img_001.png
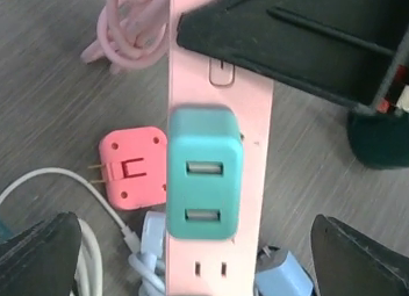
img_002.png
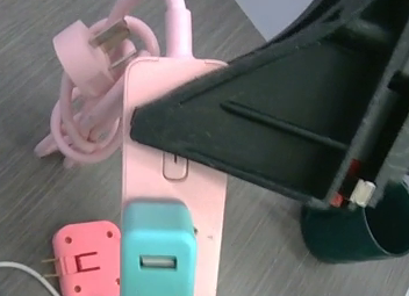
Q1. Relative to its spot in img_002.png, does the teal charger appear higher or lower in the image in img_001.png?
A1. higher

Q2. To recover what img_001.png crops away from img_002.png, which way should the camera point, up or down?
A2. up

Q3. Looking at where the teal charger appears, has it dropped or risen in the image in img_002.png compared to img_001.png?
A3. dropped

